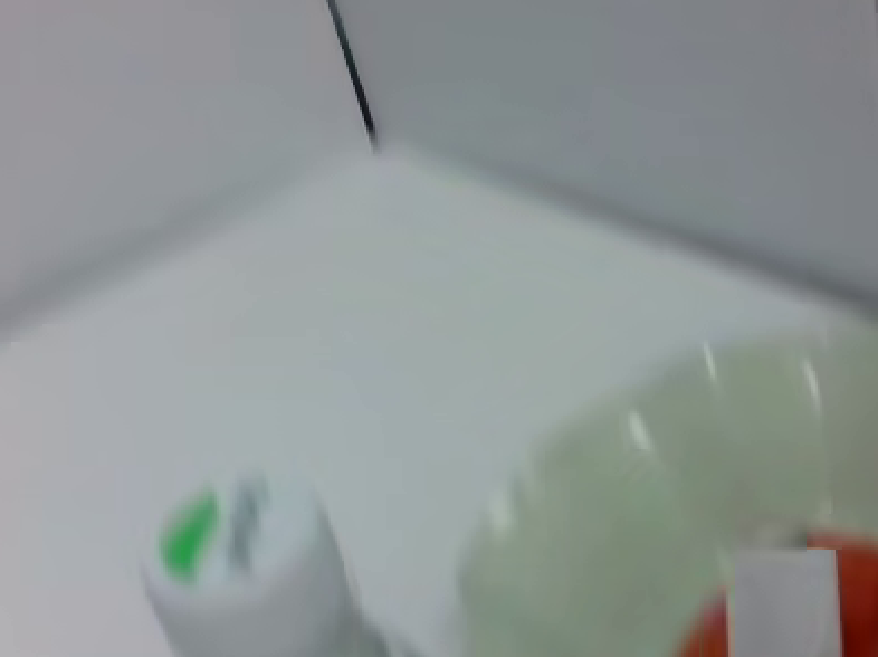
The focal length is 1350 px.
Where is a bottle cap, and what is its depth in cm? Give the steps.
Pixel: (242, 570)
Edge pixels: (157, 613), (334, 542)
Size in pixels = √((334 - 157)² + (613 - 542)²) = 191 px
Real size ≈ 3.1 cm
Depth = focal length × real size / size in pixels = 1350 × 3.1 / 191 = 21.9 cm
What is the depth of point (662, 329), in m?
0.588
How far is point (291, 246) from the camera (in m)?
0.759
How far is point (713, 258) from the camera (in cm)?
63.7
